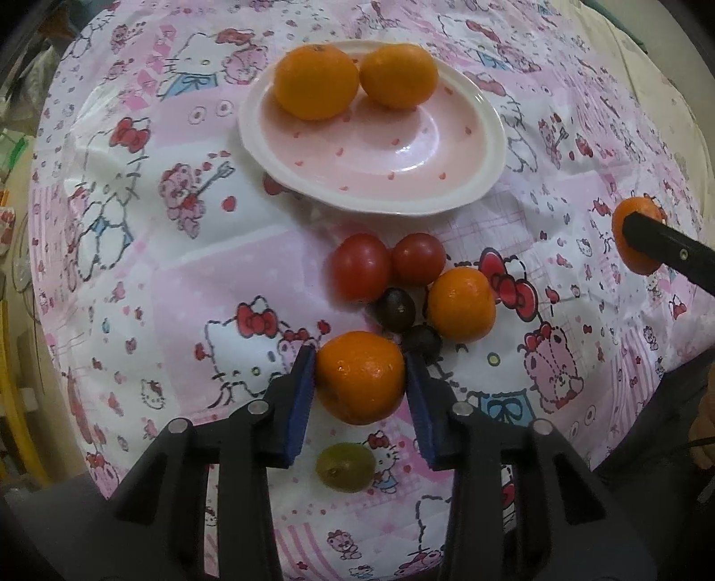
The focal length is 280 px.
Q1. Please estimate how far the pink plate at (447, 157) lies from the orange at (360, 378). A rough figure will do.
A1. 17 centimeters

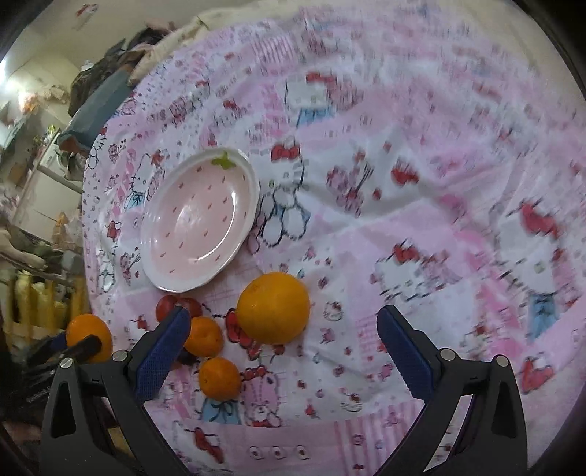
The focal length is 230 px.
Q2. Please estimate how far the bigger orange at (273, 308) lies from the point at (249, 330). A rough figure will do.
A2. 3 centimeters

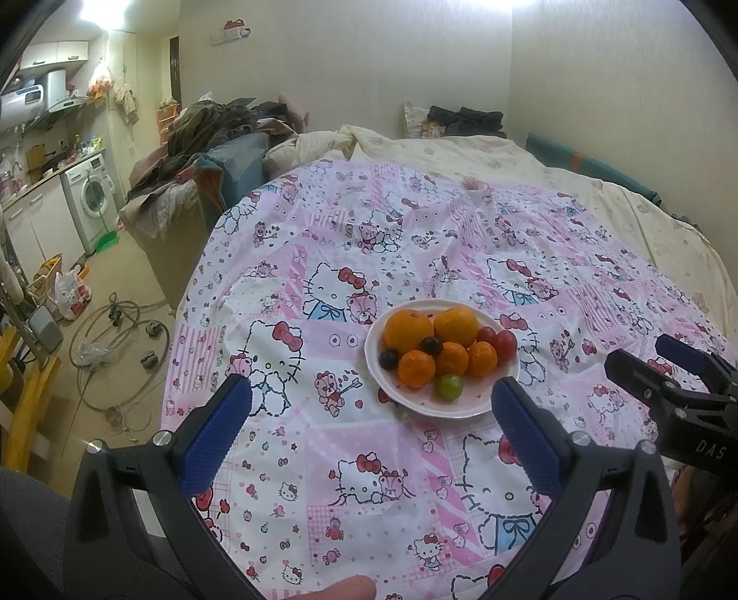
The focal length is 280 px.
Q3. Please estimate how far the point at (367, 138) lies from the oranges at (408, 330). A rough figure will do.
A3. 89 centimeters

